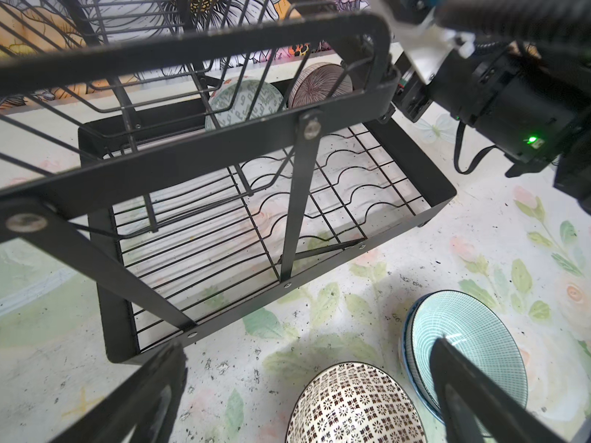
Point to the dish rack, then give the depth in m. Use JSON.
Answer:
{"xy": [412, 161], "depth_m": 0.368}

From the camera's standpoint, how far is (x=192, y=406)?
256mm

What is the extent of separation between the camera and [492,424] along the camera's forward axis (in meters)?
0.065

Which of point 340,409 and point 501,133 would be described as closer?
point 501,133

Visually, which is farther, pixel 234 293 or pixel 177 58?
pixel 234 293

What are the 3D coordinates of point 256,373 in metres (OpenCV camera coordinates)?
(-0.041, 0.150, 0.272)

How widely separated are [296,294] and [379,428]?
0.147 metres

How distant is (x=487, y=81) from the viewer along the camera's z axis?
178mm

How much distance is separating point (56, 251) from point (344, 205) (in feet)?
1.012

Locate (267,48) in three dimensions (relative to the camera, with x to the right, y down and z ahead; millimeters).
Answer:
(-8, -48, 72)

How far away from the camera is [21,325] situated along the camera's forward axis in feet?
0.909

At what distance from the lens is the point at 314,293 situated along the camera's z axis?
12.43 inches

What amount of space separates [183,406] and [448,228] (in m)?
0.403

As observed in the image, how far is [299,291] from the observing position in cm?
31.5

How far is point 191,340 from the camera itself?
0.253 metres

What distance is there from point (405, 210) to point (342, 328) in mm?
188

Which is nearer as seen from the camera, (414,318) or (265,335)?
(414,318)

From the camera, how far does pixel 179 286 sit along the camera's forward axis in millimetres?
306
